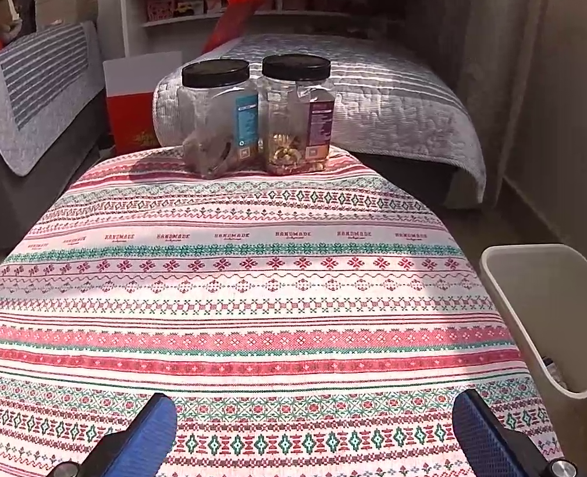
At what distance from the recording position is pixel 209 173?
494 mm

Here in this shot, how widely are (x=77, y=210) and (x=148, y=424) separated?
0.470 metres

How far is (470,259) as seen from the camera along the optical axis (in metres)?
0.776

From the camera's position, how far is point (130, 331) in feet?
0.998

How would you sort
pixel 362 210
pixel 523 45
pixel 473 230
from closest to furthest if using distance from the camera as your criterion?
pixel 362 210 < pixel 523 45 < pixel 473 230

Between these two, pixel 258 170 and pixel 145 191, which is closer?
pixel 145 191

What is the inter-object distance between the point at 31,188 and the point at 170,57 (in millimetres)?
462

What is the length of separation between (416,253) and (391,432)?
214 mm

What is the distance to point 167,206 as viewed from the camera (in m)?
0.451

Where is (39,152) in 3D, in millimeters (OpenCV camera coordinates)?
(-654, -252, 743)

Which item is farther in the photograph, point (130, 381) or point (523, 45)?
point (523, 45)

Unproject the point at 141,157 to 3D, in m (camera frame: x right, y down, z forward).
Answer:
(-0.246, -0.138, 0.539)

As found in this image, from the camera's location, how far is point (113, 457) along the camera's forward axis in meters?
0.067

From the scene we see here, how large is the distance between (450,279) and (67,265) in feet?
1.454

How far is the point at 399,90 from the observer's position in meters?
0.549

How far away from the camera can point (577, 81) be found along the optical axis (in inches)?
23.37

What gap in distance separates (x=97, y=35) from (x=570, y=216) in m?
1.587

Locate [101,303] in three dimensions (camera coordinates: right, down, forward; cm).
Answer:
(-19.8, 5.9, 32.7)

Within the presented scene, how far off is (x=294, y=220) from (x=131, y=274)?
19.9 centimetres

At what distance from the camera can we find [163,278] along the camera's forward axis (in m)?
0.356

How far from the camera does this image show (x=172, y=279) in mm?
355

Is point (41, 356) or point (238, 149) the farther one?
point (238, 149)

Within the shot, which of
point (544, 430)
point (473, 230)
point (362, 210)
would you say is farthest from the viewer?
point (473, 230)
